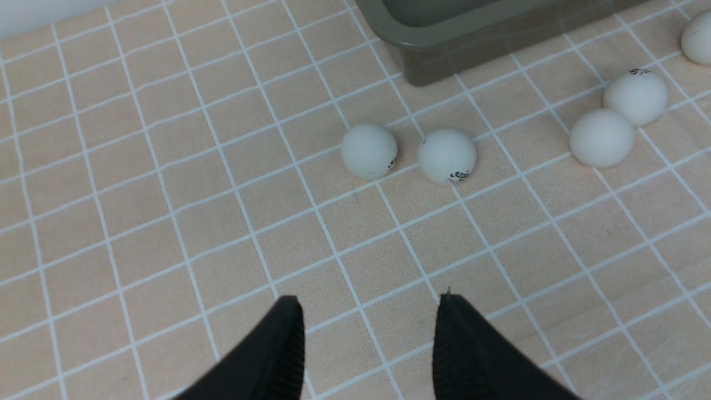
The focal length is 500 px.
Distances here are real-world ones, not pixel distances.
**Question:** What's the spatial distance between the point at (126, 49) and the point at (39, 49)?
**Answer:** 7.8 centimeters

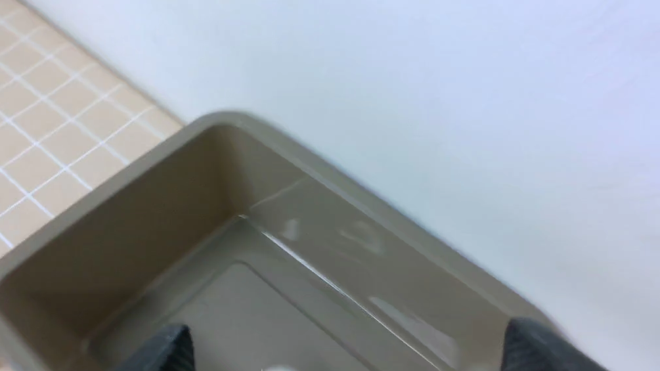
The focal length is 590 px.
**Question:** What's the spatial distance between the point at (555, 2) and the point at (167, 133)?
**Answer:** 40.8 centimeters

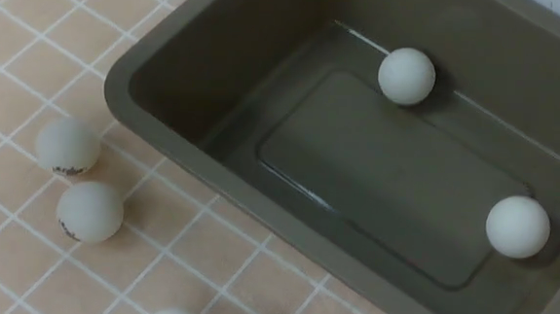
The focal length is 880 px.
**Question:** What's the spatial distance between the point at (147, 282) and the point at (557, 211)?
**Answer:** 27.6 centimeters

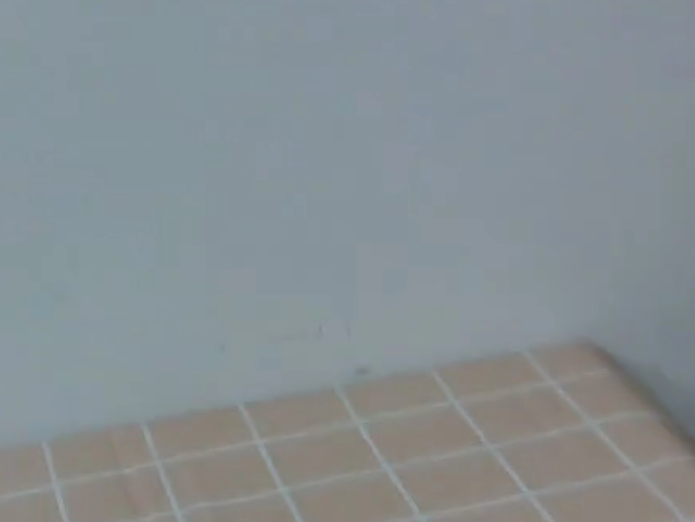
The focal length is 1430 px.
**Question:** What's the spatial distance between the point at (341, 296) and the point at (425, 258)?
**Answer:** 4.4 centimeters

